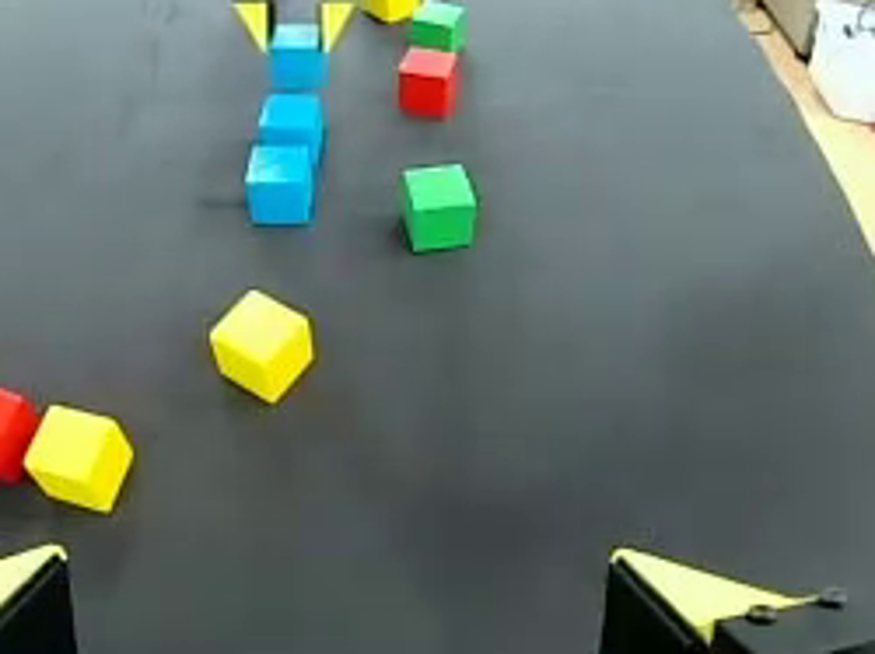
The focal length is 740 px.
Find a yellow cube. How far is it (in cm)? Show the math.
Pixel: (267, 347)
Endpoints: (223, 318), (302, 371)
Size in pixels = sqrt((302 - 223)^2 + (371 - 318)^2) = 95 px
Real size: about 4.0 cm
Depth = focal length * real size / size in pixels = 740 * 4.0 / 95 = 31.2 cm
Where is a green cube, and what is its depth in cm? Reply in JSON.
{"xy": [435, 190], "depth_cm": 35.9}
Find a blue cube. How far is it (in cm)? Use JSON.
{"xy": [281, 180], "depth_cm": 36.9}
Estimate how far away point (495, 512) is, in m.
0.28
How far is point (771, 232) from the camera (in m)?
0.37
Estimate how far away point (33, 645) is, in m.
0.09
